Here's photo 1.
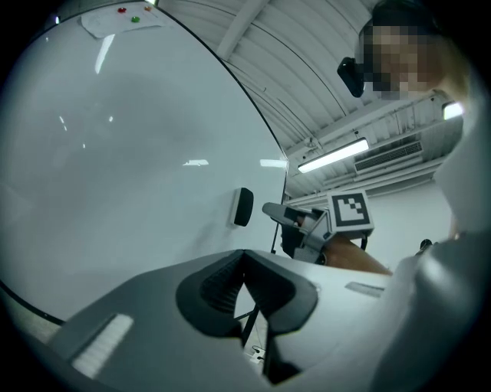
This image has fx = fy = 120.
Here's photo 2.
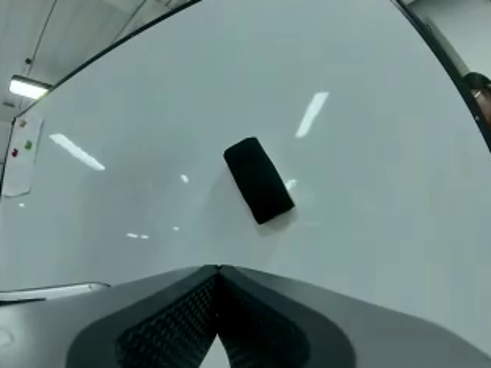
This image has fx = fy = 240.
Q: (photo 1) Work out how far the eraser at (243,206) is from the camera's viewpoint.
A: 335 mm
